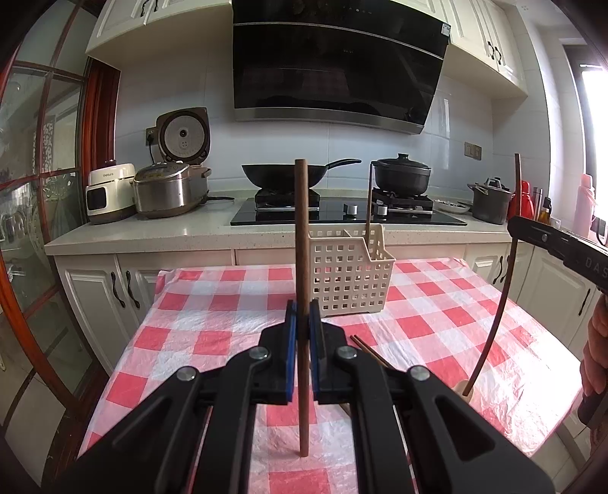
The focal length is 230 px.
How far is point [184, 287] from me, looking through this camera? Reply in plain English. The camera is separated from point [184, 287] by 473 millimetres.
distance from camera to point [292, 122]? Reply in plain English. Judging by eye, point [292, 122] is 986 millimetres from the camera.
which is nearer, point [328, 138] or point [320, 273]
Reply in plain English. Looking at point [328, 138] and point [320, 273], the camera sits closer to point [320, 273].
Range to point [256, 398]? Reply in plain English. Judging by eye, point [256, 398] is 65 millimetres from the camera.
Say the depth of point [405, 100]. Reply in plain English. Point [405, 100] is at a depth of 846 millimetres.
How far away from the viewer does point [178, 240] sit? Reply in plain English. Along the camera's viewing axis, point [178, 240] is 524 millimetres out.
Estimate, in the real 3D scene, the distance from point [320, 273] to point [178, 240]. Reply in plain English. Going straight from point [320, 273] to point [178, 240] covers 379 millimetres.
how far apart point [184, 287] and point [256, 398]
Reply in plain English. Measured in 3D, the distance from point [184, 287] to point [256, 398] is 480 millimetres.
